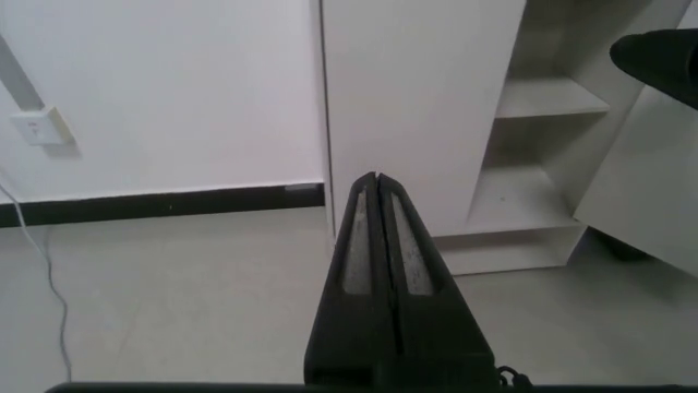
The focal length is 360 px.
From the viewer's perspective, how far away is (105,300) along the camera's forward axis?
0.777 meters

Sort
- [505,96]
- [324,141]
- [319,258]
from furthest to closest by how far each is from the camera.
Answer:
[319,258] → [505,96] → [324,141]

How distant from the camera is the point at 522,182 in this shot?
2.754 feet

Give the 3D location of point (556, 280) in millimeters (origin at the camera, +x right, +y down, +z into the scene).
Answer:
(501, 187, 845)

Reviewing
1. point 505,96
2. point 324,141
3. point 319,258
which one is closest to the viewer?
point 324,141

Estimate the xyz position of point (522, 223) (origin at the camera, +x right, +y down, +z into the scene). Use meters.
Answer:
(0.376, 0.045, 0.760)

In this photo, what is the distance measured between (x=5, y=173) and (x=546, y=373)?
1279 millimetres

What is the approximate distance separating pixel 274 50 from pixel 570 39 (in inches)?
24.43

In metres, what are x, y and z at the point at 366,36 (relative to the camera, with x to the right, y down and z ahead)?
(0.025, -0.218, 0.466)

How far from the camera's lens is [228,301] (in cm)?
77.6

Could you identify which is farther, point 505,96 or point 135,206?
point 135,206

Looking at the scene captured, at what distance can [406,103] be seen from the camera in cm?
53.3

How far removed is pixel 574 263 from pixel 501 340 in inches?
12.08

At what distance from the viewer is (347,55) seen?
1.568 ft

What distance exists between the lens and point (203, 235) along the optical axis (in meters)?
0.904

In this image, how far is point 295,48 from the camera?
0.736 metres

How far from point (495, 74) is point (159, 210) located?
84.0 centimetres

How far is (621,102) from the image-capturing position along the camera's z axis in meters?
0.625

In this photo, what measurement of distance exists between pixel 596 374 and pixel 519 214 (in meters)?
0.343

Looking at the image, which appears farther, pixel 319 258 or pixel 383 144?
pixel 319 258

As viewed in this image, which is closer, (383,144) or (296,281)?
(383,144)

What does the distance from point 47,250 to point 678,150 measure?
1.322 meters

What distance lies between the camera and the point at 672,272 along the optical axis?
0.842 m
